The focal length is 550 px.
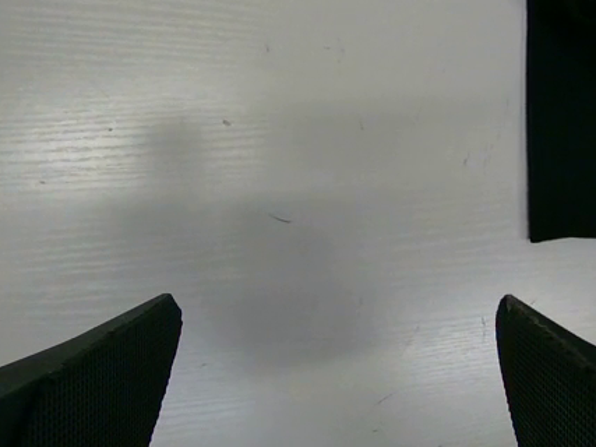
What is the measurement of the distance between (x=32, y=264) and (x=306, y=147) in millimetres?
146

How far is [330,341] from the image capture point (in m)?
0.31

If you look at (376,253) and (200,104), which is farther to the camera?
(376,253)

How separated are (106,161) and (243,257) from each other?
8.2 centimetres

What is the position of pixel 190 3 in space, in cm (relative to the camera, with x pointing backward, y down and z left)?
(-27.7, -10.7, 5.2)

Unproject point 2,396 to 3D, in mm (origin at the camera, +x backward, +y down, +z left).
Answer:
(-84, 25, 43)

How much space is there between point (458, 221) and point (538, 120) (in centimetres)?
8.0

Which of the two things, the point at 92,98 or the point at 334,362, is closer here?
the point at 92,98

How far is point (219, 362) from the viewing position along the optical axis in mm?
301

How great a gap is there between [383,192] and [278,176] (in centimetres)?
6.0

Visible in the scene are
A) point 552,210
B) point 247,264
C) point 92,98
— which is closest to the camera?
point 92,98

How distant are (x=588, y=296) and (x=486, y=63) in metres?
0.17

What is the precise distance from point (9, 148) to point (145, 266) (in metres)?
0.08

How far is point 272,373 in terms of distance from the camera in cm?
30.8

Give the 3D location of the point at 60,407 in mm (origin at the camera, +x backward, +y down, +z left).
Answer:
(-93, 30, 39)

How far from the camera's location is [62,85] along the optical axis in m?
0.27

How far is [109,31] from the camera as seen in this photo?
27.1 centimetres

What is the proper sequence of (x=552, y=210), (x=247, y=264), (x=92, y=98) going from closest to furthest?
(x=92, y=98) → (x=247, y=264) → (x=552, y=210)

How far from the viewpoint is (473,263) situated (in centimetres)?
32.8

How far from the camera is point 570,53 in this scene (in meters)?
0.32

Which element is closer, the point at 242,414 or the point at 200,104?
the point at 200,104

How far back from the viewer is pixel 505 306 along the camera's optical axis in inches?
5.19

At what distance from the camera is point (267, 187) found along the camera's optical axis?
11.64 inches
